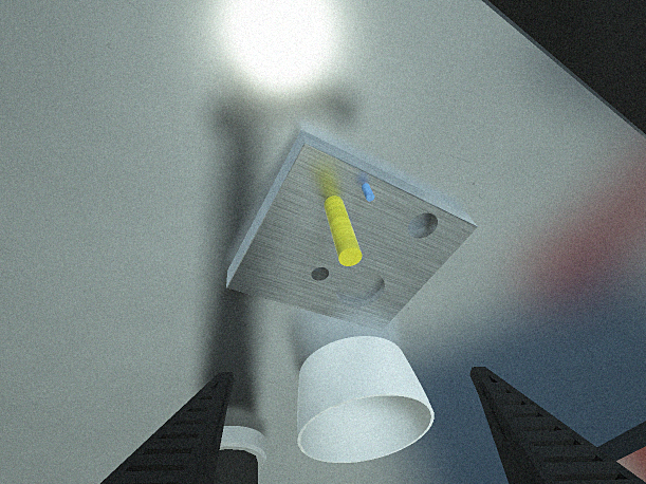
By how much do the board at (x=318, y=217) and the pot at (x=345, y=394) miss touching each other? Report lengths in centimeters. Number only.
2.5

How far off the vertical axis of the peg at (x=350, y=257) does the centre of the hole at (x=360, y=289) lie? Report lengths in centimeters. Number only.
7.5

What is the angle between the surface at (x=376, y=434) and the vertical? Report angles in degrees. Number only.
6

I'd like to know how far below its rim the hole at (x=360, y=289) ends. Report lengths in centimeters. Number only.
0.6

